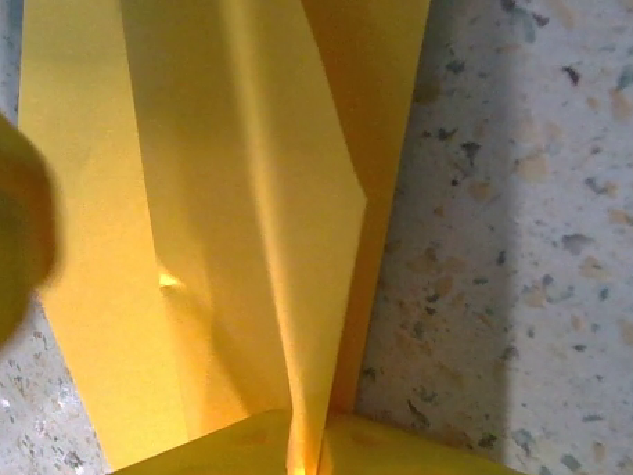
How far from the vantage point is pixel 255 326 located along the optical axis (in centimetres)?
8.9

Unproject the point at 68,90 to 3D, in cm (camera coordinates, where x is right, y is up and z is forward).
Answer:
(-5.2, 3.1, 11.2)

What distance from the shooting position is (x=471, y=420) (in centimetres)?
7.6

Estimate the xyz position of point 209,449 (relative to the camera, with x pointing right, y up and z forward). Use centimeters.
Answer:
(-1.5, -2.9, 7.5)

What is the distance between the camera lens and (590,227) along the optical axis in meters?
0.063

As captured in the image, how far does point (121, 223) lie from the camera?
0.358 ft

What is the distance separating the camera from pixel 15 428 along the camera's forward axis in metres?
0.169

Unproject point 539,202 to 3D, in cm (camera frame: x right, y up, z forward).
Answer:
(2.7, 0.4, 6.6)

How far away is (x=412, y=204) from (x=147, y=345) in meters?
0.067

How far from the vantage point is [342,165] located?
2.92 inches

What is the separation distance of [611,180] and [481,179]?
15mm

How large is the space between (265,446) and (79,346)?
0.252 ft

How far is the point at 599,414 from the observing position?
6.6 centimetres

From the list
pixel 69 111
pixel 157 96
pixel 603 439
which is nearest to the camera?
pixel 603 439

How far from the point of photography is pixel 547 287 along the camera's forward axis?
0.220 ft

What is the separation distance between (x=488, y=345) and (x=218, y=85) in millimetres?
54

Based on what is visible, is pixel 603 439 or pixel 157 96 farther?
pixel 157 96

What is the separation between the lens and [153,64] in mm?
92

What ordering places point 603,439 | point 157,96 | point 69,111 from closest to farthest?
point 603,439 → point 157,96 → point 69,111

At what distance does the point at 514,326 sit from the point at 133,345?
0.081 metres

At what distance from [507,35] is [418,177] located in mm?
21

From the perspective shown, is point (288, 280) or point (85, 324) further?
point (85, 324)
